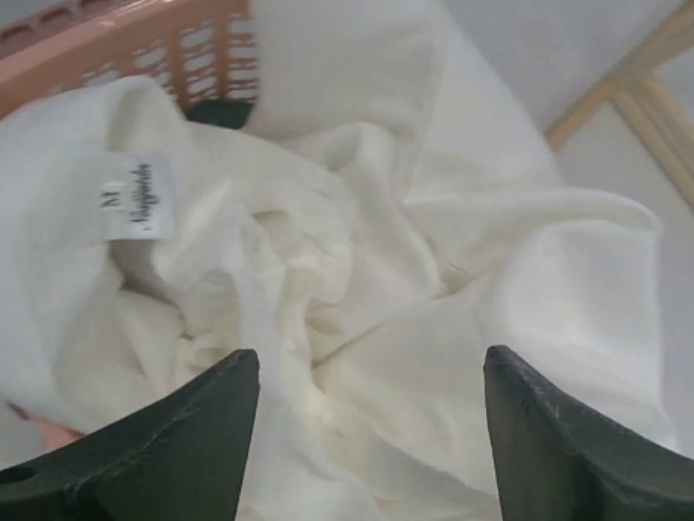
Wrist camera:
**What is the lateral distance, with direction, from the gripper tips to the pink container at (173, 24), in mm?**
Measured left/right from the fingertips, the pink container at (173, 24) sits 89 mm left.

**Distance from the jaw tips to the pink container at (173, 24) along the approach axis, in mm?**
The remaining forward travel before the fingers are even with the pink container at (173, 24) is 162 mm.

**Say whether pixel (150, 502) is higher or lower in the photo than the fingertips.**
In the photo, pixel (150, 502) appears lower than the fingertips.

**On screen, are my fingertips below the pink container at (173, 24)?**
Yes.

